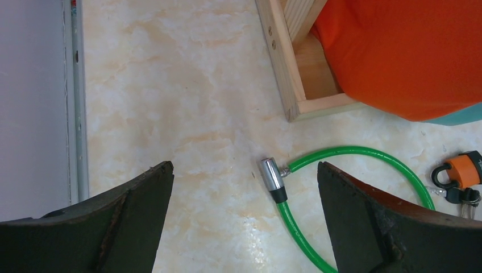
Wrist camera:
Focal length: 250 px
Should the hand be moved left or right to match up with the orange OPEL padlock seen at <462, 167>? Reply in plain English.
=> Relative to the end effector, the orange OPEL padlock seen at <462, 167> falls on the right.
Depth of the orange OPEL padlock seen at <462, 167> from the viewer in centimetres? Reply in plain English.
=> Looking through the camera, the orange OPEL padlock seen at <462, 167> is about 33.7 centimetres away.
